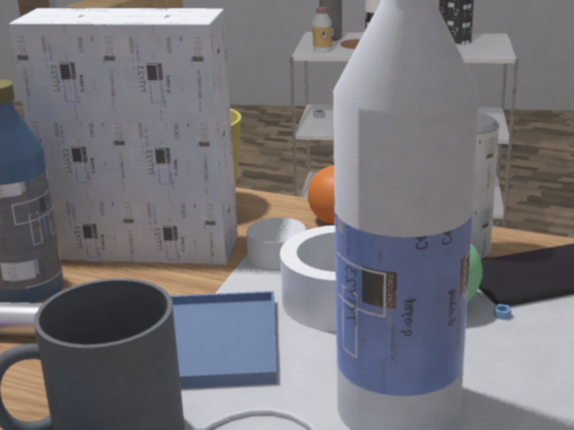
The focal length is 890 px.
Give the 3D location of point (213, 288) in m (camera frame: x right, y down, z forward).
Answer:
(-0.066, 0.066, 0.803)

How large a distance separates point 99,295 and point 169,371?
0.080 meters

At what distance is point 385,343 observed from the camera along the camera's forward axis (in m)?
0.563

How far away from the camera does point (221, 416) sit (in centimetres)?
62.3

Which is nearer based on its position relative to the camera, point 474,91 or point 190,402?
point 474,91

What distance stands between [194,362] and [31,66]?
30.2 cm

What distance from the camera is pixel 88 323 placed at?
620 mm

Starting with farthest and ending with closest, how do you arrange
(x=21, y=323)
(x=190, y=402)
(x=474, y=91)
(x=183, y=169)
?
(x=183, y=169) → (x=21, y=323) → (x=190, y=402) → (x=474, y=91)

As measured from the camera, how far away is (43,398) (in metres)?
0.660

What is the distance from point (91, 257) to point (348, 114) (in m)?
0.418

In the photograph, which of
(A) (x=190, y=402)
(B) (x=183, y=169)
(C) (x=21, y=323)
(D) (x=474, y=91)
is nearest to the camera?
(D) (x=474, y=91)

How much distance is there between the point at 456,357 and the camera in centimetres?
58.4

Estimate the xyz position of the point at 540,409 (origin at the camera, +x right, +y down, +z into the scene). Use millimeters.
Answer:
(179, 137, 623)

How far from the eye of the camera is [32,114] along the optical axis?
0.805 metres

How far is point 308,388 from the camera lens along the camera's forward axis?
0.657 meters

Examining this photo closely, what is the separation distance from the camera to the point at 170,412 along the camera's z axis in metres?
0.585

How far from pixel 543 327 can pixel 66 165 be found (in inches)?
17.52

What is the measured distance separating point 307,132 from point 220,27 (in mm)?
1711

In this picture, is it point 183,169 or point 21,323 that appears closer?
point 21,323

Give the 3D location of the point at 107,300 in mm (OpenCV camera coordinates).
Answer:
(-123, 59, 618)

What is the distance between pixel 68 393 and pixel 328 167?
425mm

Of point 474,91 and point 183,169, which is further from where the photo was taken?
point 183,169

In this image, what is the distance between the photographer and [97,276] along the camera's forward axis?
83.2 cm
